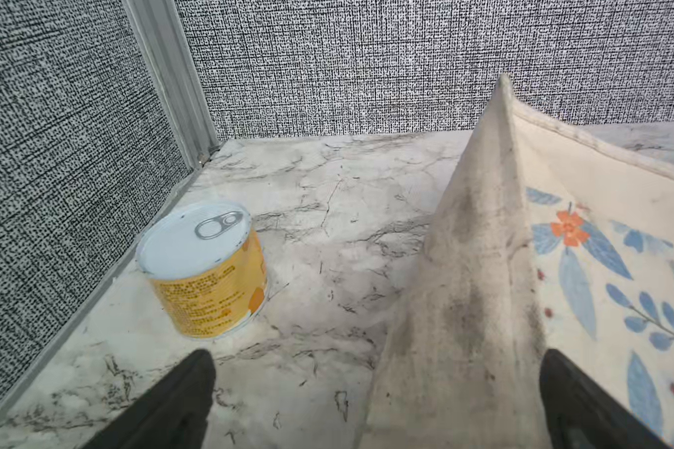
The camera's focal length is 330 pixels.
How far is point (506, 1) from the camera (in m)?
0.421
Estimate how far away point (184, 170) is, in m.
0.485
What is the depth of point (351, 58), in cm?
45.6
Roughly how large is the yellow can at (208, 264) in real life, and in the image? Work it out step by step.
Real size ≈ 9.0 cm
Edges: (177, 210), (242, 323)
Size in pixels = sqrt((242 - 177)^2 + (323 - 210)^2) = 130 px
